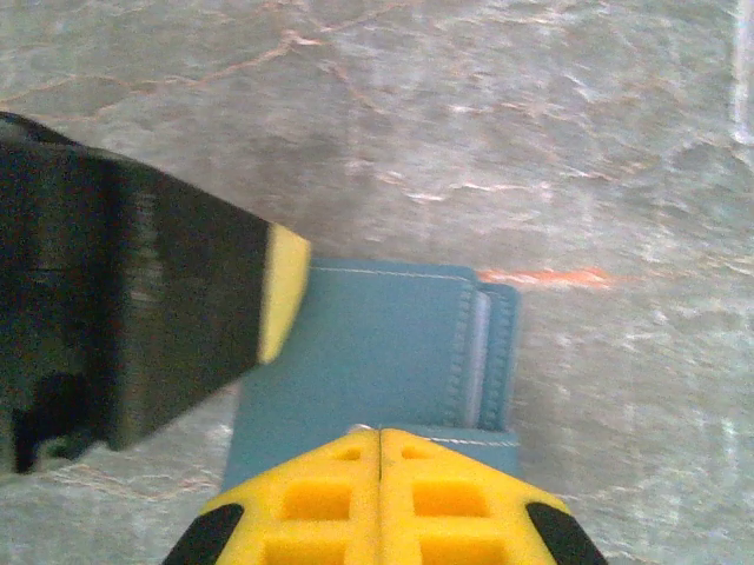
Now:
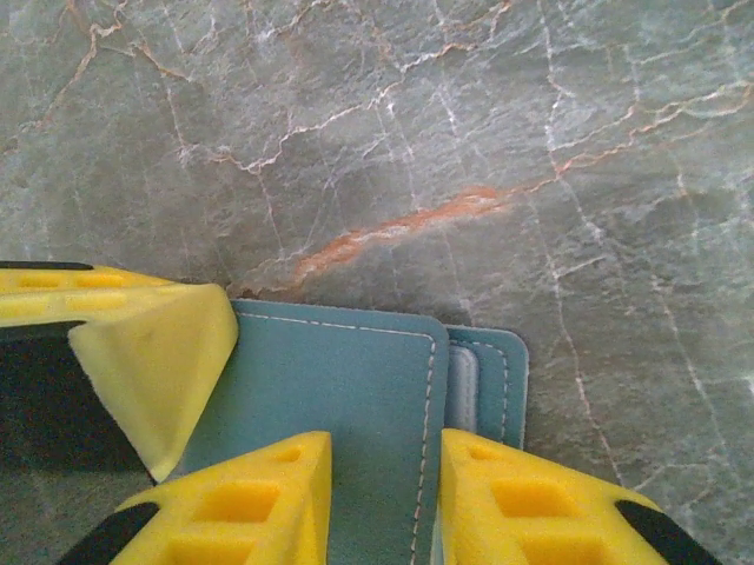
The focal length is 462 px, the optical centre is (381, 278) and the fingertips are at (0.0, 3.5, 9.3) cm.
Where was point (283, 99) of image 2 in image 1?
[462, 158]
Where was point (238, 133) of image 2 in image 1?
[413, 168]
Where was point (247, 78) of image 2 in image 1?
[436, 132]
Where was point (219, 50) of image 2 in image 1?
[416, 102]
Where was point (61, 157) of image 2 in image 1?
[209, 122]
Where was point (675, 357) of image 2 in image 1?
[691, 404]
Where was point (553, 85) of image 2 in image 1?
[658, 223]
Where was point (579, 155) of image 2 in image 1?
[663, 269]
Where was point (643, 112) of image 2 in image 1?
[706, 257]
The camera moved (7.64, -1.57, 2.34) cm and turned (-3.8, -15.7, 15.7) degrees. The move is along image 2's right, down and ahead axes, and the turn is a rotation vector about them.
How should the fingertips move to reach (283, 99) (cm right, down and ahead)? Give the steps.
Match in image 1: (462, 158)
Lens distortion: small
Corrected for the turn = (462, 158) rotated by (3.8, 15.7, -15.7) degrees = (559, 76)
Parallax in x = 559 − 283 = 276 px
Pixels from centre = 559 − 381 = 178 px
Depth = (focal length × move right − pixels from centre × move ahead) / parallax = (462 × 7.64 − 178 × 2.34) / 276 = (3529.68 − 416.52) / 276 = 3113.16 / 276 = 11.3 cm
Right of the camera = (x − centre x) × depth / focal length = (283 − 381) × 11.3 / 462 = -2.4 cm
Down from the camera = (y − centre y) × depth / focal length = (99 − 278) × 11.3 / 462 = -4.4 cm
Offset = (right, down, depth) − fingertips = (-2.4, -4.4, 11.3) − (0.0, 3.5, 9.3) = (-2.4, -7.9, 2.0) cm
Between the fingers? no
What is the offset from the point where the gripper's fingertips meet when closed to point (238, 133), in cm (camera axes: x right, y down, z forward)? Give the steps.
Match in image 1: (413, 168)
Lens distortion: small
Corrected for the turn = (413, 168) rotated by (3.8, 15.7, -15.7) degrees = (508, 106)
Parallax in x = 508 − 238 = 270 px
Pixels from centre = 508 − 381 = 127 px
Depth = (focal length × move right − pixels from centre × move ahead) / parallax = (462 × 7.64 − 127 × 2.34) / 270 = (3529.68 − 297.18) / 270 = 3232.5 / 270 = 12.0 cm
Right of the camera = (x − centre x) × depth / focal length = (238 − 381) × 12.0 / 462 = -3.7 cm
Down from the camera = (y − centre y) × depth / focal length = (133 − 278) × 12.0 / 462 = -3.8 cm
Offset = (right, down, depth) − fingertips = (-3.7, -3.8, 12.0) − (0.0, 3.5, 9.3) = (-3.7, -7.3, 2.7) cm
Between the fingers? no
